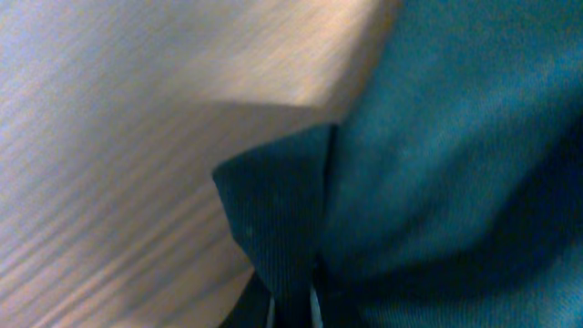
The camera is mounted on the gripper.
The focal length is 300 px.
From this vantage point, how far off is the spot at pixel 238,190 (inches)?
4.0

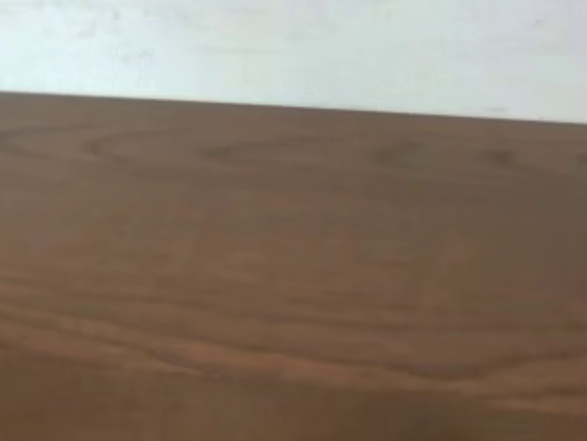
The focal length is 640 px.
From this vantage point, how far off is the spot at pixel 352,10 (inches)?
21.7

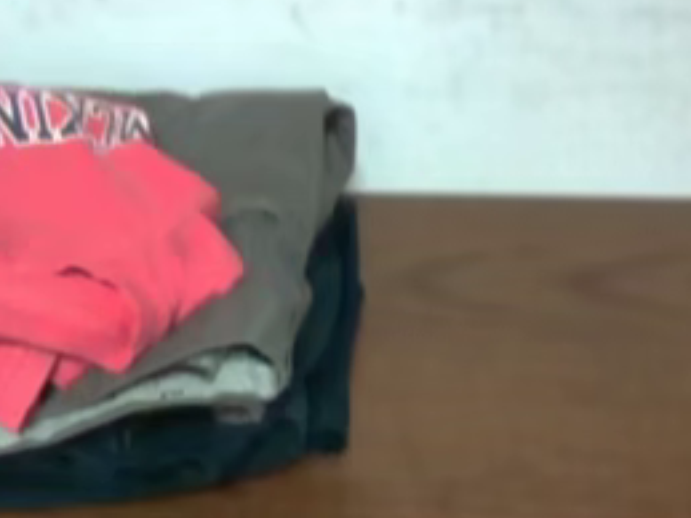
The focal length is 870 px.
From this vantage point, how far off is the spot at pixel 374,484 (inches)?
17.2

